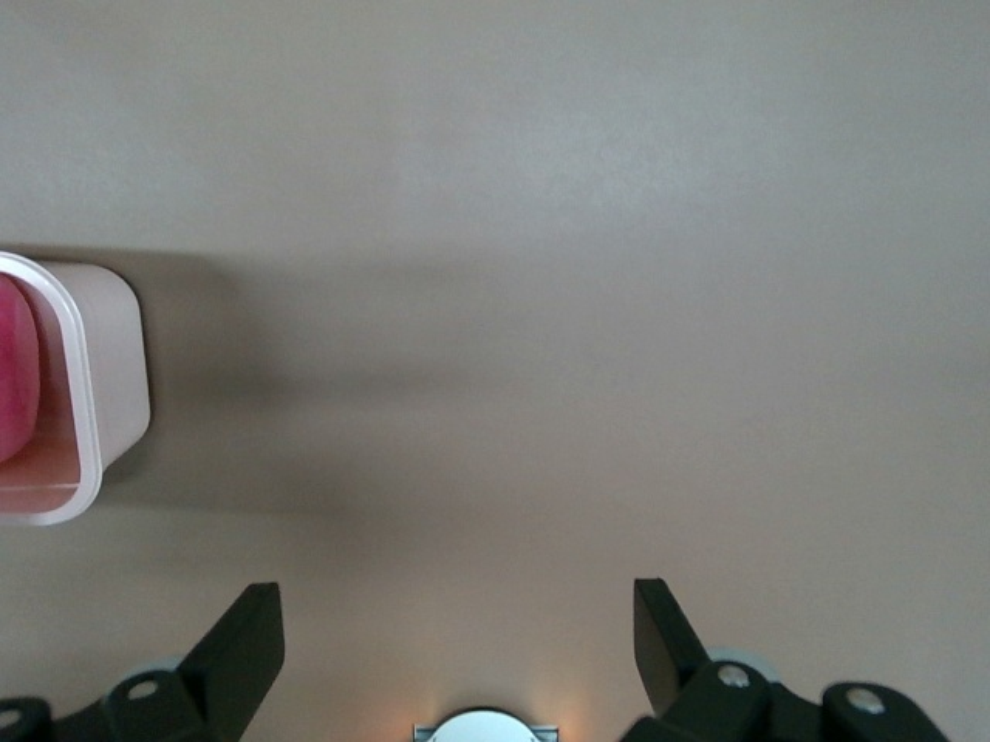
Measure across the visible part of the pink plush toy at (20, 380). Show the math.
Actual size ≈ 15.1 cm
Edges: (20, 291), (20, 450)
Apparent size = 450 - 291 = 159 px
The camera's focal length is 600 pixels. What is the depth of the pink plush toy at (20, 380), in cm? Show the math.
Depth = focal length * actual size / apparent size = 600 * 15.1 / 159 = 57.0 cm
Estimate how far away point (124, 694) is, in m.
0.102
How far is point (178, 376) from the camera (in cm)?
63.2
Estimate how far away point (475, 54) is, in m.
0.548
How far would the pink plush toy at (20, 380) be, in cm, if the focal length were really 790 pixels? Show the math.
Depth = focal length * actual size / apparent size = 790 * 15.1 / 159 = 75.0 cm
